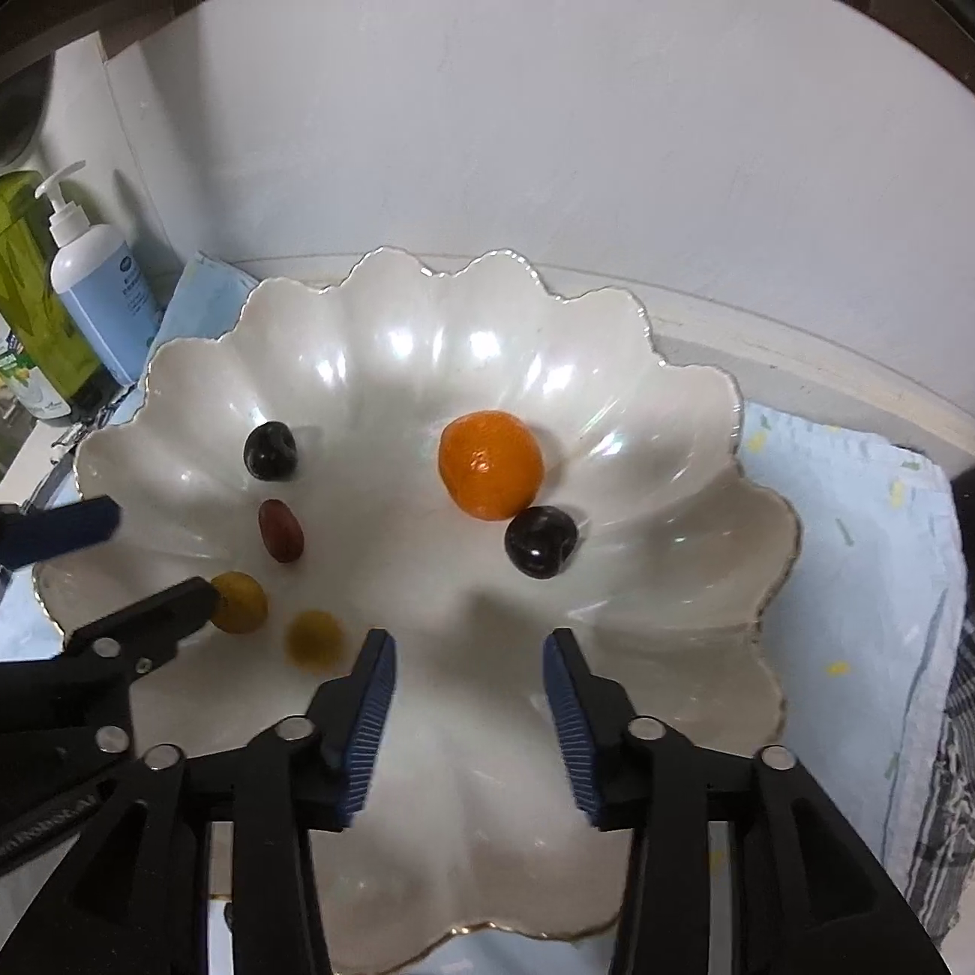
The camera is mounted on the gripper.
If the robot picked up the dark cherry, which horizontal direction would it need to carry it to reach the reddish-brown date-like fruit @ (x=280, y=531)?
Left
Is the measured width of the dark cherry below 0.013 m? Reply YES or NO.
NO
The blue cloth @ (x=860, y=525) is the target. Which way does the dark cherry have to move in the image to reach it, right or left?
Right
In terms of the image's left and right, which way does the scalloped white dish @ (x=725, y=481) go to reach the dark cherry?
Left
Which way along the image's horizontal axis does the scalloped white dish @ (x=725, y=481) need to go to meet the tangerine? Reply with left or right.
Left
